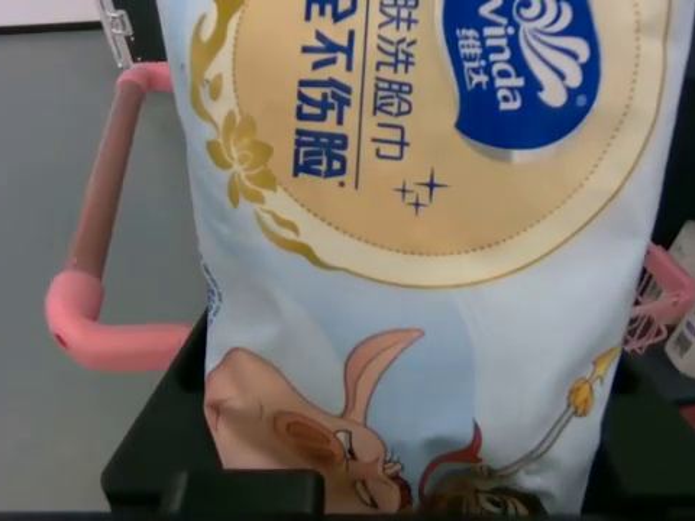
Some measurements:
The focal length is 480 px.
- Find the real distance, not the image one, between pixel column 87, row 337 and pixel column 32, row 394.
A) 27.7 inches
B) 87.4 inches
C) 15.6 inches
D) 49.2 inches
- D
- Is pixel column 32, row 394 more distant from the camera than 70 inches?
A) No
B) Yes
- A
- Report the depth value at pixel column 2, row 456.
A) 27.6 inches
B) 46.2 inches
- B
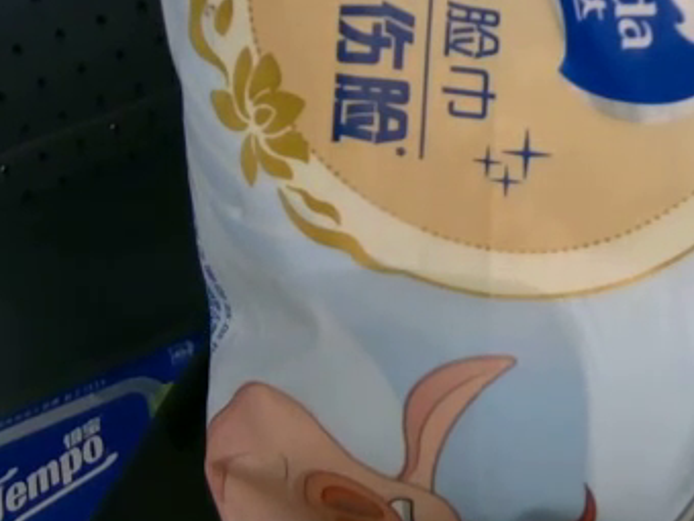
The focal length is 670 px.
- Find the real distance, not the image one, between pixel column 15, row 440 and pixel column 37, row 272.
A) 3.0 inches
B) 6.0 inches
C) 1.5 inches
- B
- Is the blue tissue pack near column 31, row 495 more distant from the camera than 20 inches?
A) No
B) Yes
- A
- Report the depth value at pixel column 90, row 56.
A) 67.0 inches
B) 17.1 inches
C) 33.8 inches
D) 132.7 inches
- B
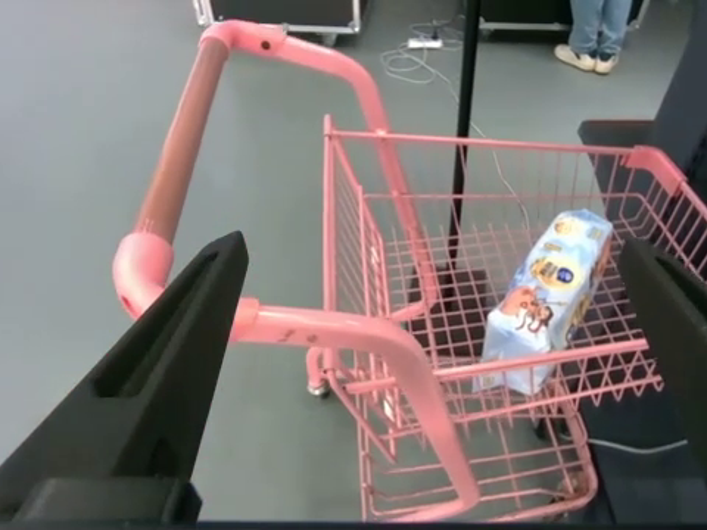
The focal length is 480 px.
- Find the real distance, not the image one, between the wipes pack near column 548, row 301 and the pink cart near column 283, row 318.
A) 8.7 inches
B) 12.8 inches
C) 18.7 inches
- B
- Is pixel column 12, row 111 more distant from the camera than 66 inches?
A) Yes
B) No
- A
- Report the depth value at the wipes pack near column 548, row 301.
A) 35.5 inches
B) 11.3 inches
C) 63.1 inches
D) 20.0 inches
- D
